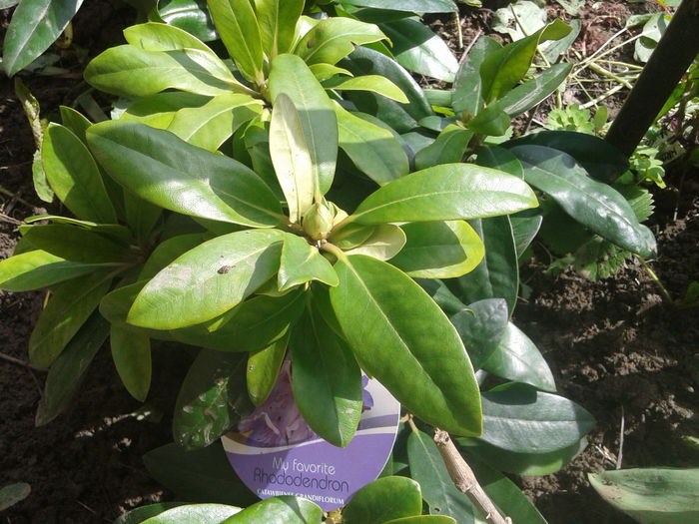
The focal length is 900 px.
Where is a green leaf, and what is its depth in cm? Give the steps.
Position in the image: (181, 173)
Edges: (87, 135), (279, 215)
Size in pixels = √((279 - 87)² + (215 - 135)²) = 208 px
Physical size ≈ 9.3 cm
Distance = focal length · physical size / size in pixels = 900 · 9.3 / 208 = 40.2 cm
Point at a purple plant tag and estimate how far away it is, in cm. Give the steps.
Position in the image: (306, 453)
Edges: (228, 457), (393, 439)
Size in pixels = √((393 - 228)² + (457 - 439)²) = 166 px
Physical size ≈ 8.8 cm
Distance = focal length · physical size / size in pixels = 900 · 8.8 / 166 = 47.7 cm
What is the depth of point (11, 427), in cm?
58.5
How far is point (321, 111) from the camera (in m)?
0.431
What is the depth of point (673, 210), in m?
0.637
